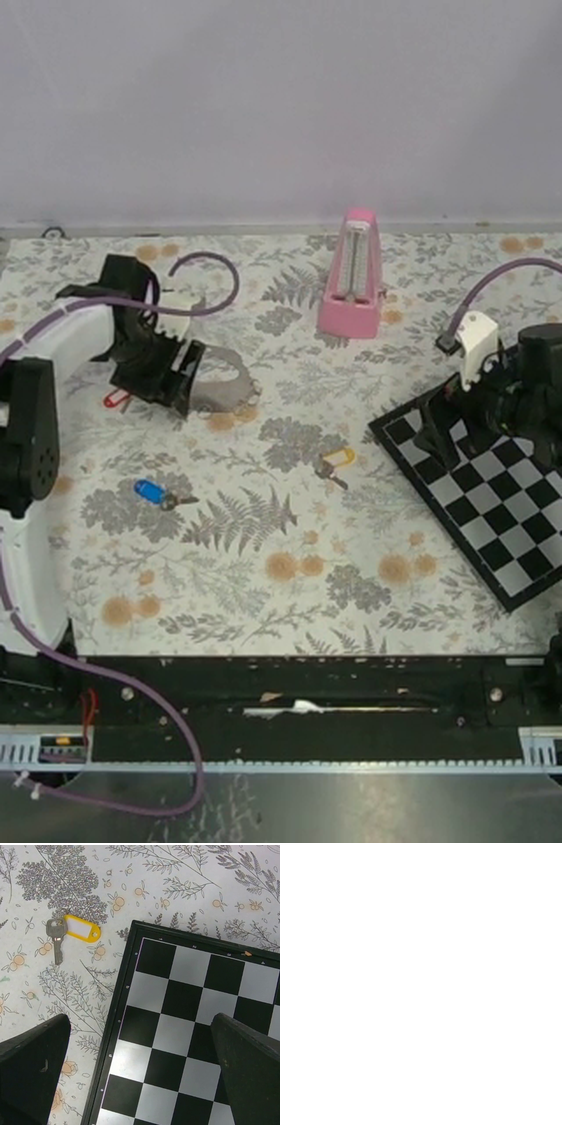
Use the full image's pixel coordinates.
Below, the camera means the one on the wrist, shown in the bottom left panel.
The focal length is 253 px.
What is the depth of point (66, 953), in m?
0.284
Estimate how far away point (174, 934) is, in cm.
25.9
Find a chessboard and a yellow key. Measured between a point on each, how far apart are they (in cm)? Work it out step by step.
Chessboard: pixel (242, 1003), depth ≈ 25.1 cm
Yellow key: pixel (73, 932), depth ≈ 28.3 cm
Offset in the image plane ≈ 19.3 cm
Depth offset = 28.3 - 25.1 = 3.2 cm
Distance = √(offset in the image plane² + depth offset²) = √(19.3² + 3.2²) = 19.6 cm
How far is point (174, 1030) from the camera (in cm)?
25.3
